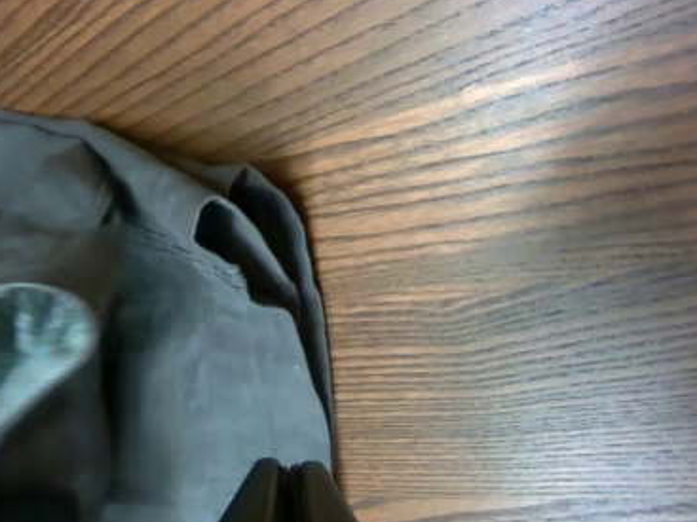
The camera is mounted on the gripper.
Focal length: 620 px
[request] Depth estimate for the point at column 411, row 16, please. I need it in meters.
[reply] 0.212
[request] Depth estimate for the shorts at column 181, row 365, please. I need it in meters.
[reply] 0.273
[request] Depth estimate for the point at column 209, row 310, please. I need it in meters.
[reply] 0.260
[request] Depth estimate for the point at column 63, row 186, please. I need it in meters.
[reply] 0.256
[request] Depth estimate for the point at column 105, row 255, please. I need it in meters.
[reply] 0.246
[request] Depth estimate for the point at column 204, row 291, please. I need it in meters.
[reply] 0.258
